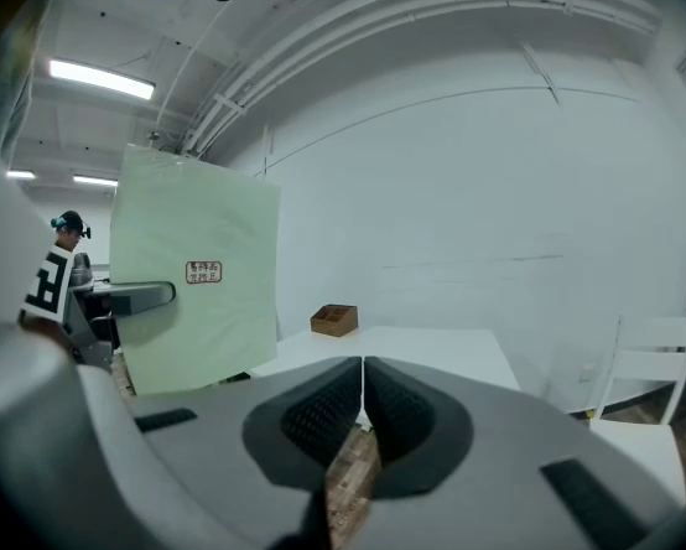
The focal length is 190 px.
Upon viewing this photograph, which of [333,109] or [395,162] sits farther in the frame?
[333,109]

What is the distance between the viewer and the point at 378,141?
107.8cm

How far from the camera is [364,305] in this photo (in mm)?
1223

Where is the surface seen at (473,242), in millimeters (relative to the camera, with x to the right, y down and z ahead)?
(692, -170, 845)

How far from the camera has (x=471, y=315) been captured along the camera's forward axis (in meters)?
0.877

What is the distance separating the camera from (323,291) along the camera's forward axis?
139.5 cm

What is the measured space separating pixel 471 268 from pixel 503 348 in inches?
19.51

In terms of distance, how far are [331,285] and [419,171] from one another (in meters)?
0.961

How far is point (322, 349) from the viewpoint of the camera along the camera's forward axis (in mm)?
736

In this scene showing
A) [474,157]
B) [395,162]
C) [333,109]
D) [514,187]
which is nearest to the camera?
[514,187]

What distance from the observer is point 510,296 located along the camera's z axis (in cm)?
75.7

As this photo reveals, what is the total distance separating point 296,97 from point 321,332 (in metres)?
2.304

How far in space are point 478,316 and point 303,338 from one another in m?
0.919

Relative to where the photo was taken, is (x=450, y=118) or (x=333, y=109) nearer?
(x=450, y=118)

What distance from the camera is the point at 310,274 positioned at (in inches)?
57.35

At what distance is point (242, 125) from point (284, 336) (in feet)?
9.456

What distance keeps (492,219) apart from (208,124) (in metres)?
2.867

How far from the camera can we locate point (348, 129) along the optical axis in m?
1.190

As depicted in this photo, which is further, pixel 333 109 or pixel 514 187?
pixel 333 109

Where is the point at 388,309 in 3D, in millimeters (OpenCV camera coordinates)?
(281, 215, 1137)

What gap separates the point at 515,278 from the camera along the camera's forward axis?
0.737 metres

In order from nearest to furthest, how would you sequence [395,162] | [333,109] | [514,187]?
[514,187]
[395,162]
[333,109]

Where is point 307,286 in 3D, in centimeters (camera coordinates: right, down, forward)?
(-28.1, 9.4, 147.8)
